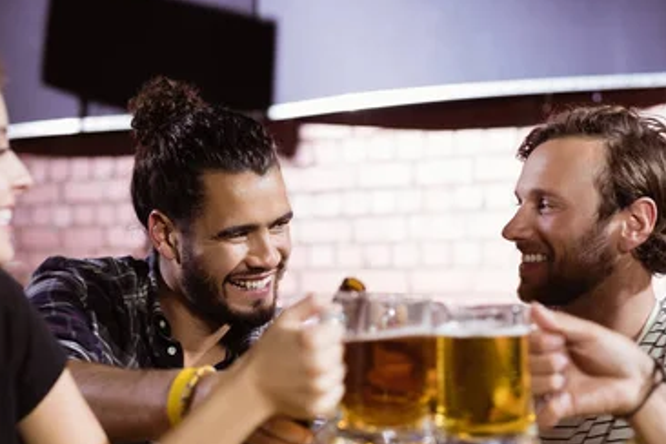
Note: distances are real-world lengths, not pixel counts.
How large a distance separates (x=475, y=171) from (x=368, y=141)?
0.46m

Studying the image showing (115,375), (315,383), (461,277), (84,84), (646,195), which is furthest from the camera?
(84,84)

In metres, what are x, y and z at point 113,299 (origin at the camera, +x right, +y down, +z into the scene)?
(-0.48, 0.17, 2.45)

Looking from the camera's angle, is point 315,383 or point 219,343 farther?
point 219,343

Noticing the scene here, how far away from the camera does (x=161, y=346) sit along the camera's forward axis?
2453 millimetres

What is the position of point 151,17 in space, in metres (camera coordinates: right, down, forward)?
(-0.73, -0.82, 4.52)

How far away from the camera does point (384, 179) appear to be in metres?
4.15

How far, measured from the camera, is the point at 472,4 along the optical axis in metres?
3.74

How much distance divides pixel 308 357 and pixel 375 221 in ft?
9.45

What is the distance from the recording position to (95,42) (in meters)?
4.70

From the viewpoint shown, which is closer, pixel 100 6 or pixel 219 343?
pixel 219 343

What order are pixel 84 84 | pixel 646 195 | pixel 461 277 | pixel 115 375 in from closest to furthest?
pixel 115 375 → pixel 646 195 → pixel 461 277 → pixel 84 84

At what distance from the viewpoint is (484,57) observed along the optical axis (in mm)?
3717

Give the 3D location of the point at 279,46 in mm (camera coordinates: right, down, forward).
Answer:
(-201, -661, 4199)

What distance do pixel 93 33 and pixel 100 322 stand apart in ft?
8.39

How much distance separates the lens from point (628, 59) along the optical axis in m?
3.50

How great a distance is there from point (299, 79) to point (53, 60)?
48.9 inches

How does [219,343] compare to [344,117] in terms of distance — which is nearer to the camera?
[219,343]

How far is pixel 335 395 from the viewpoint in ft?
4.38

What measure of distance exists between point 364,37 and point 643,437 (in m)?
2.68

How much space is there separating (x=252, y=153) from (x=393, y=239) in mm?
1665

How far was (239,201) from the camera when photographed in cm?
249

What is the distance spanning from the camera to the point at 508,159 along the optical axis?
388 cm
